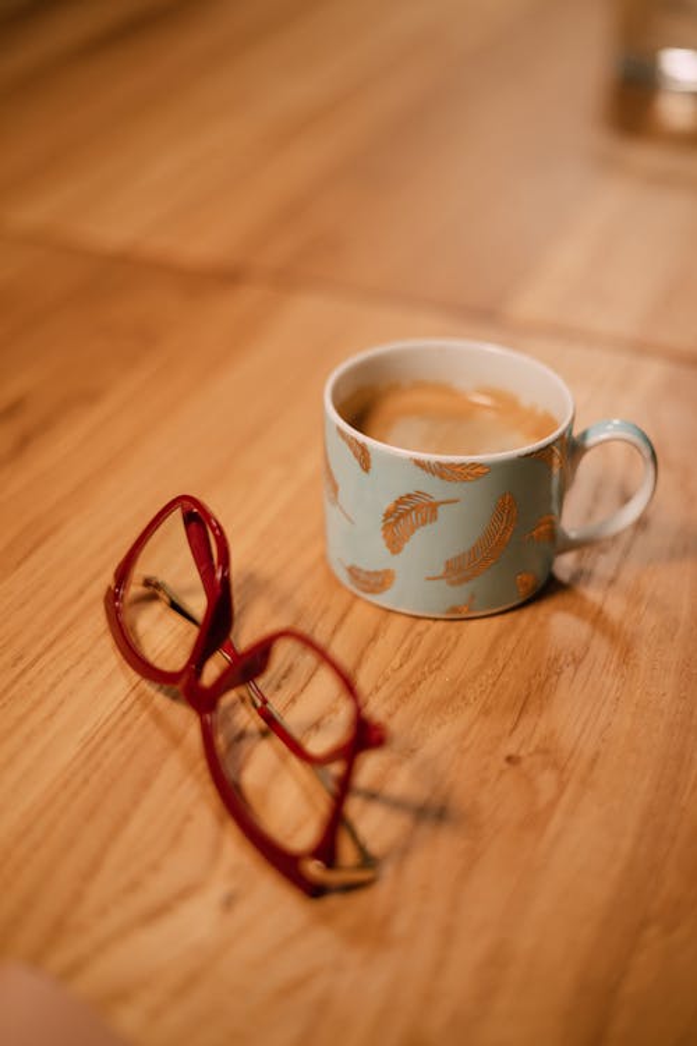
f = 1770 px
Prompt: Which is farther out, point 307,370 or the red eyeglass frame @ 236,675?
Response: It would be point 307,370.

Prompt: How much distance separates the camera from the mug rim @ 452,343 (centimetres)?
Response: The camera is 63.2 cm from the mug rim @ 452,343.

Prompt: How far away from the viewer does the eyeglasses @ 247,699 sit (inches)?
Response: 22.4 in or so.

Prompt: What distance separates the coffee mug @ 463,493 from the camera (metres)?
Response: That's 0.563 m.

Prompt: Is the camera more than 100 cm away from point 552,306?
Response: no

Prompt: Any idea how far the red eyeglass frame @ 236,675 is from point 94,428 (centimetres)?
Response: Approximately 21.5 cm.

